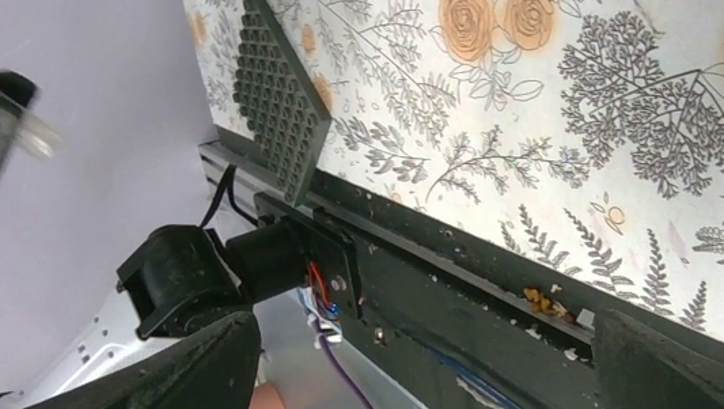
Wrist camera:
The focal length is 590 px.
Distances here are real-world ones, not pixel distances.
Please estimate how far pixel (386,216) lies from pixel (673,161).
around 237 millimeters
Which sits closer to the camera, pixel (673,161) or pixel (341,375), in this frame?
pixel (673,161)
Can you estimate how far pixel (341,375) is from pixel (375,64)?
around 319 millimeters
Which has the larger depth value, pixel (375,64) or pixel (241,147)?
pixel (241,147)
